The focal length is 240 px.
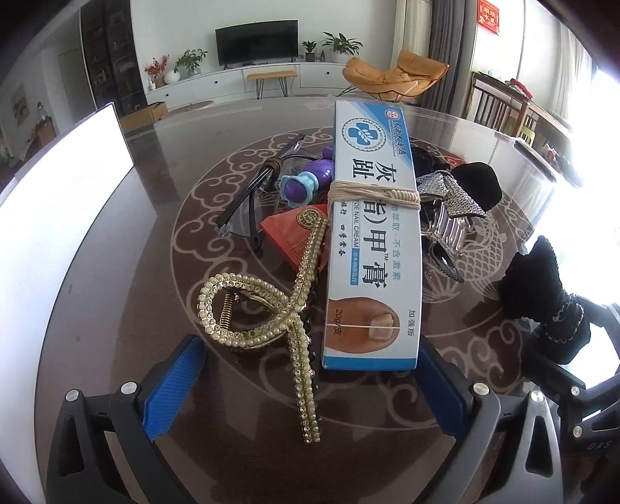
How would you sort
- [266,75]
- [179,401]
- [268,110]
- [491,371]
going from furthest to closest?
[266,75] → [268,110] → [491,371] → [179,401]

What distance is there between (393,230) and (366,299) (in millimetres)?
33

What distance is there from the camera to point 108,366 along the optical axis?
10.2 cm

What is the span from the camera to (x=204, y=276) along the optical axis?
14.2 cm

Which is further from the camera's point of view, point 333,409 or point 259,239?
point 259,239

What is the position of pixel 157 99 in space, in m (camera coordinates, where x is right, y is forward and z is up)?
(-1.687, 1.834, 1.965)

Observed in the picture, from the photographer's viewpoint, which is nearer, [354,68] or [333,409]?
[333,409]

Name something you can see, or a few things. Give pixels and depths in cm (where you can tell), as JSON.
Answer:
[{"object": "round table", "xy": [116, 271], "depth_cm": 14.4}, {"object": "bright white board", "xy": [58, 202]}, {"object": "blue-and-white toenail cream box", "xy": [374, 240], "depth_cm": 10.0}, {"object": "red packet", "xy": [294, 236], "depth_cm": 13.2}]

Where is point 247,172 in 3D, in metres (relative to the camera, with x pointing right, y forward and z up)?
(-0.054, 0.211, 0.094)

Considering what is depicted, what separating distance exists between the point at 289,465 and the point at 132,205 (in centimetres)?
25.5

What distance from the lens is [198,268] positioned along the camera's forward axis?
145 millimetres

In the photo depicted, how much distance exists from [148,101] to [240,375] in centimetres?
319.2

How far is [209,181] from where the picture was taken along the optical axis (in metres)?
0.205

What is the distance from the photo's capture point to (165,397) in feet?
0.226

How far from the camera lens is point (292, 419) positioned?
3.73 inches

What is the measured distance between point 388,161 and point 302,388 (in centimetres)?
11.2

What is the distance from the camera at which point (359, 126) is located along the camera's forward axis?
0.364ft

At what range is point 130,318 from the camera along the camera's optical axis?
0.122 m
